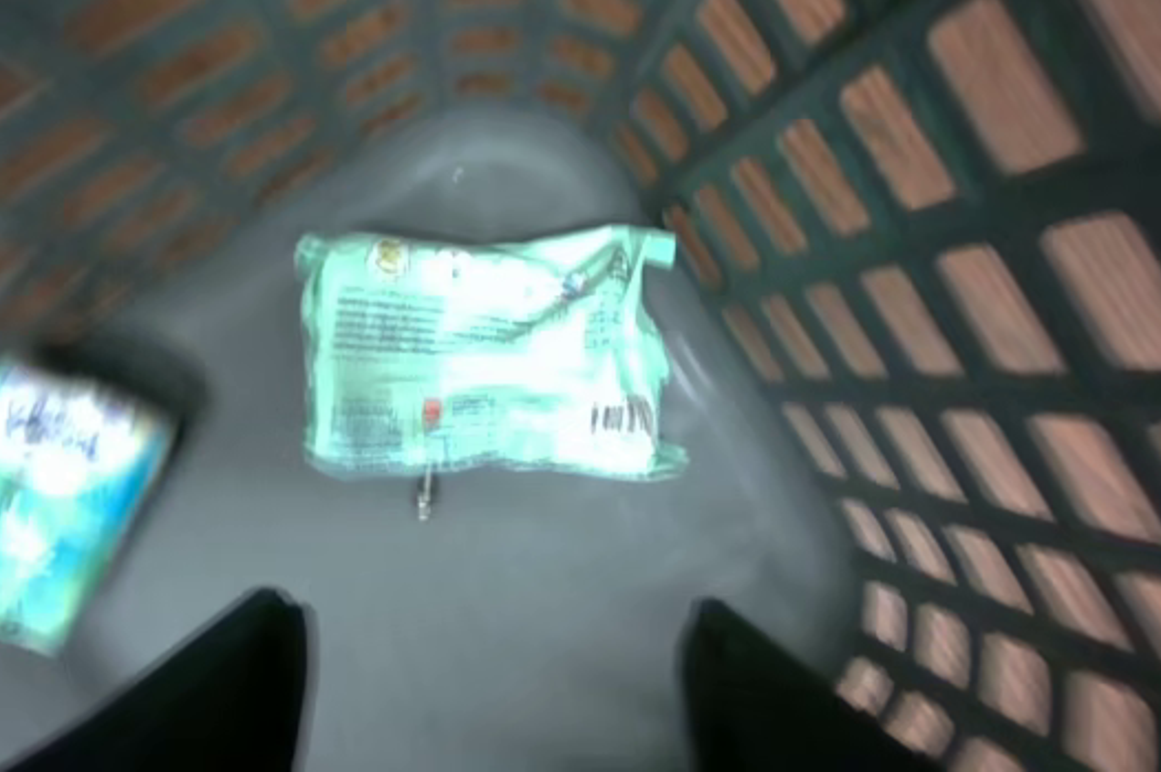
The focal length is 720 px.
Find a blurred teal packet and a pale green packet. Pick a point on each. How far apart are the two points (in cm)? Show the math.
Blurred teal packet: at (34, 504), depth ≈ 20.4 cm
Pale green packet: at (486, 347), depth ≈ 21.6 cm
Gap in the image plane ≈ 13.7 cm
Depth gap = 21.6 - 20.4 = 1.2 cm
Straight-line distance = √(gap in the image plane² + depth gap²) = √(13.7² + 1.2²) = 13.8 cm
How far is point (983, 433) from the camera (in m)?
0.149
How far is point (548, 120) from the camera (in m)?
0.228
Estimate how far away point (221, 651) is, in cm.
7.4
